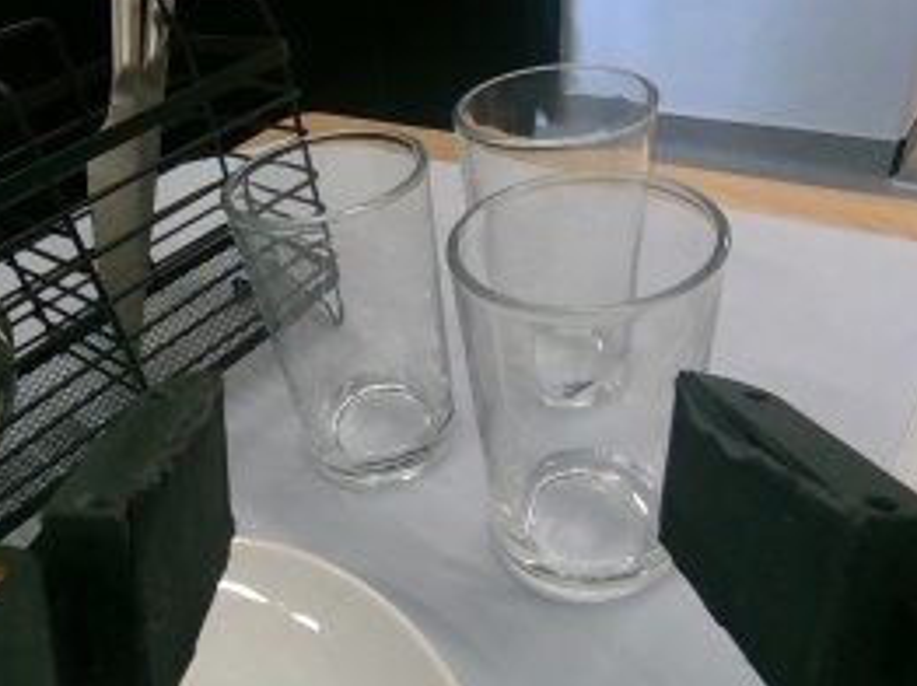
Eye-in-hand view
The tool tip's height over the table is 12.5 centimetres.
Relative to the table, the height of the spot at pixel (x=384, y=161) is 9.8 centimetres.
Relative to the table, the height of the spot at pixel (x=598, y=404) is 8.2 centimetres.
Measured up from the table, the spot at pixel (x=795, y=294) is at 0.0 centimetres.
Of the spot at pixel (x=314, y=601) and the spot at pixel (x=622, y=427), the spot at pixel (x=314, y=601) is lower.
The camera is 20.5 centimetres above the table.
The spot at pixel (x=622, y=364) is 9.4 centimetres above the table.
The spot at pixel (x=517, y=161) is 10.2 centimetres above the table.
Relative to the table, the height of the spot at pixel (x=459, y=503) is 0.0 centimetres.
